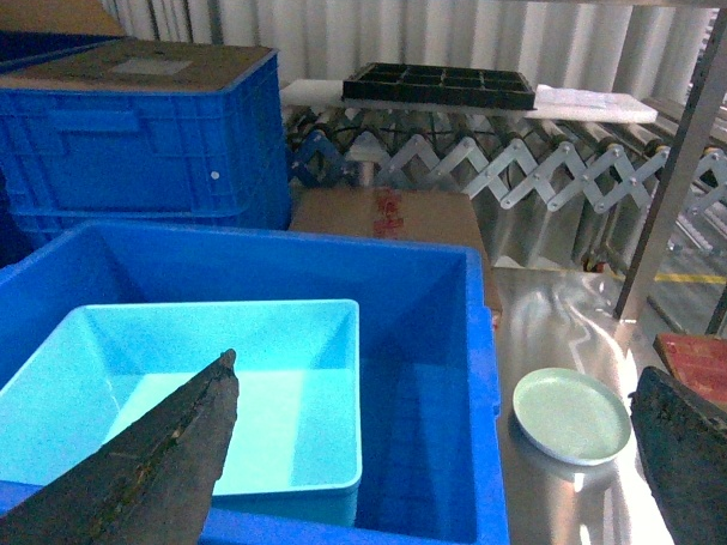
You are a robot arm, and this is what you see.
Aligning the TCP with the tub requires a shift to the left.
